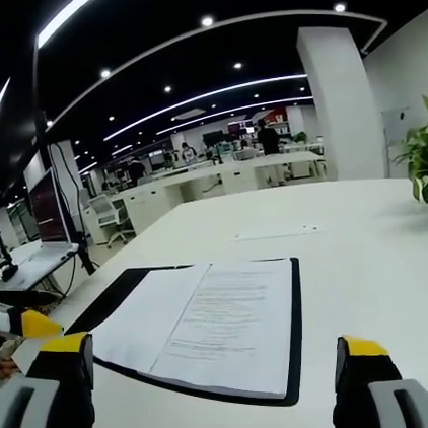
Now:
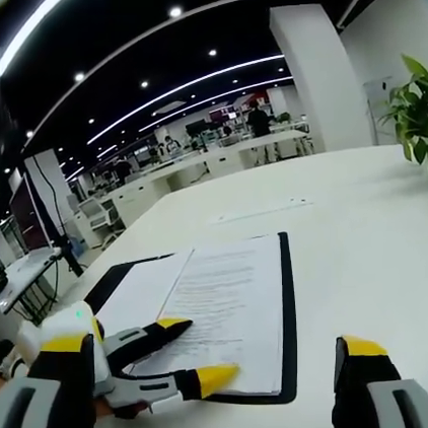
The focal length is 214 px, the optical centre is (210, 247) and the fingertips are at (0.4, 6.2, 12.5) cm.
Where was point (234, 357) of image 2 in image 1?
[247, 363]
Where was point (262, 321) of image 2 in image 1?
[272, 334]
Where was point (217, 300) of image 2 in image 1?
[233, 313]
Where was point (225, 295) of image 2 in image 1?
[240, 309]
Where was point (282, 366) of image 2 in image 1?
[288, 374]
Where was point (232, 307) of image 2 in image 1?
[247, 320]
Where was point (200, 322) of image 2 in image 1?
[216, 330]
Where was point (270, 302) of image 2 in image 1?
[280, 319]
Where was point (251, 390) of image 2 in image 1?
[259, 392]
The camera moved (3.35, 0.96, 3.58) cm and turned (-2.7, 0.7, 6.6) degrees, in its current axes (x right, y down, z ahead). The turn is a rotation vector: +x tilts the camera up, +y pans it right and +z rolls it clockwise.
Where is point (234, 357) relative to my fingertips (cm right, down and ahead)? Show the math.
In image 1: (247, 363)
Lens distortion: too large to triangulate
Depth by eye ≈ 21.0 cm
Right of the camera ≈ 2.7 cm
Down from the camera ≈ 11.9 cm
From the fingertips = (right, down, depth) - fingertips = (2.7, 11.9, 21.0) - (0.4, 6.2, 12.5) = (2.3, 5.7, 8.5) cm
Between the fingers? no
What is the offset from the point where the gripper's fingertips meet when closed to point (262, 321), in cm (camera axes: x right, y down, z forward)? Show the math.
In image 1: (272, 334)
Lens distortion: too large to triangulate
Depth by eye ≈ 24.1 cm
Right of the camera ≈ 6.2 cm
Down from the camera ≈ 8.8 cm
From the fingertips = (right, down, depth) - fingertips = (6.2, 8.8, 24.1) - (0.4, 6.2, 12.5) = (5.8, 2.6, 11.6) cm
Between the fingers? no
